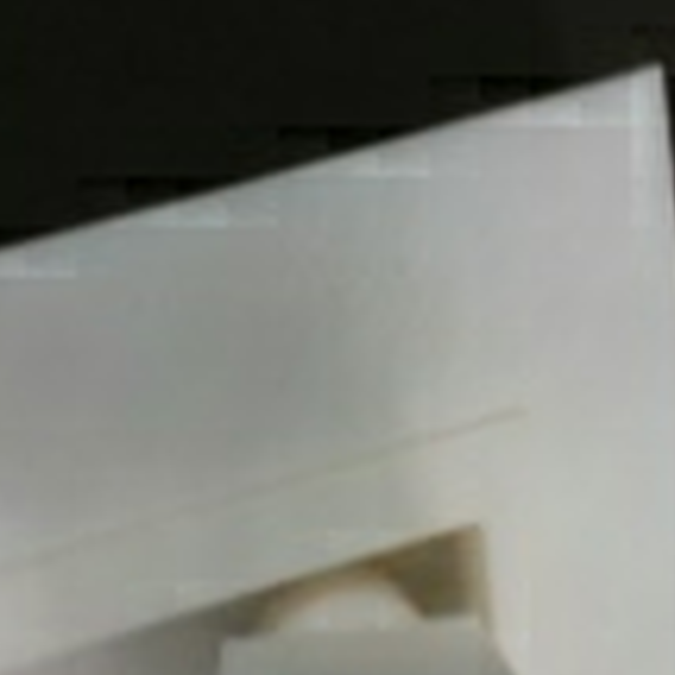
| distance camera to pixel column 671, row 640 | 0.120 meters |
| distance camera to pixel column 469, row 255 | 0.119 meters |
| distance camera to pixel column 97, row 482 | 0.116 meters |
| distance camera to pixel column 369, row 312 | 0.118 meters |
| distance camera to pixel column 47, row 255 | 0.115 meters |
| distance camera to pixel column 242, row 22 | 0.144 meters |
